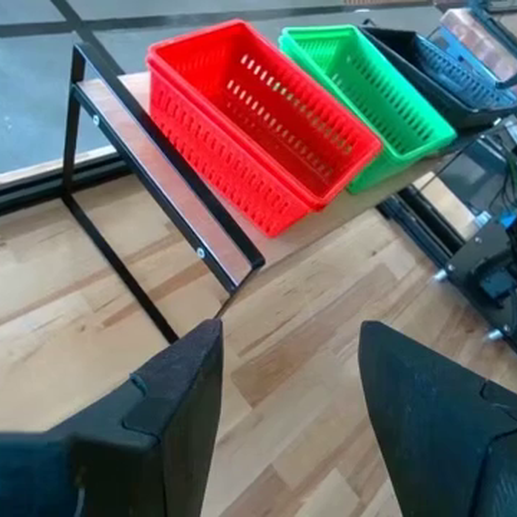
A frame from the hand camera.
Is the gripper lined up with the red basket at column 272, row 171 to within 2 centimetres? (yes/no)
Yes
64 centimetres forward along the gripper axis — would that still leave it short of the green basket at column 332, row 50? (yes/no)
No
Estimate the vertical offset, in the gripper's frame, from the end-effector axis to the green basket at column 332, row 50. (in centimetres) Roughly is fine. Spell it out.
Up by ten centimetres
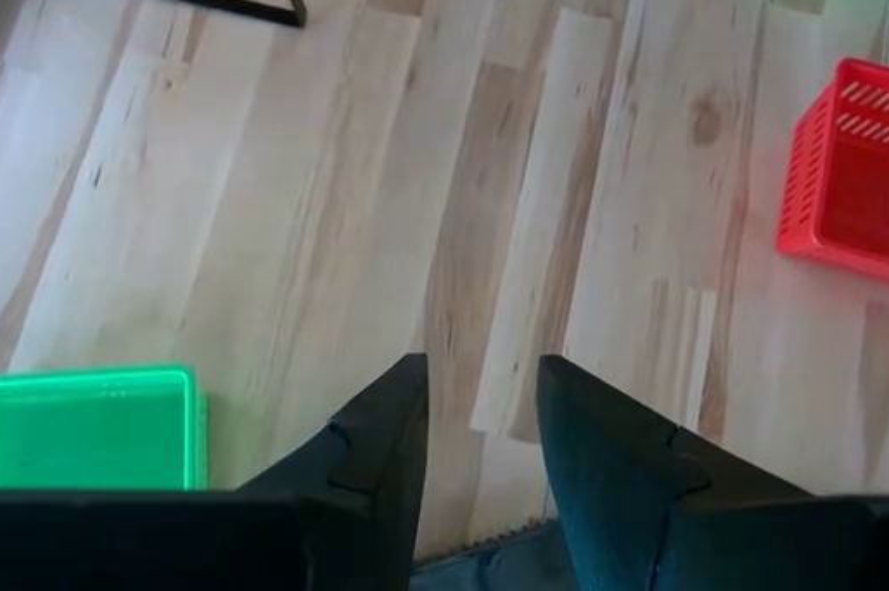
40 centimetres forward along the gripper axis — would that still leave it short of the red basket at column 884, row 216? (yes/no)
No
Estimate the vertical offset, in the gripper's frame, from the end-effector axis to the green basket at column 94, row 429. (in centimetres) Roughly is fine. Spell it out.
Down by thirteen centimetres
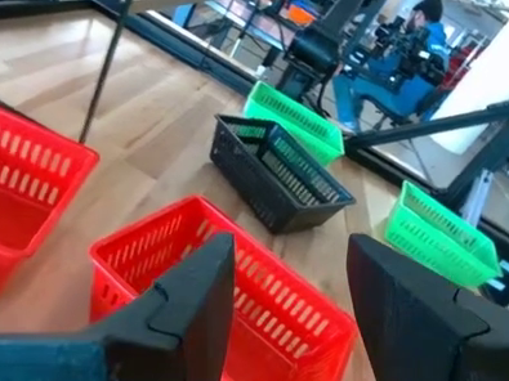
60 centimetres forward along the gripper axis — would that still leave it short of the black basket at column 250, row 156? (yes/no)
No
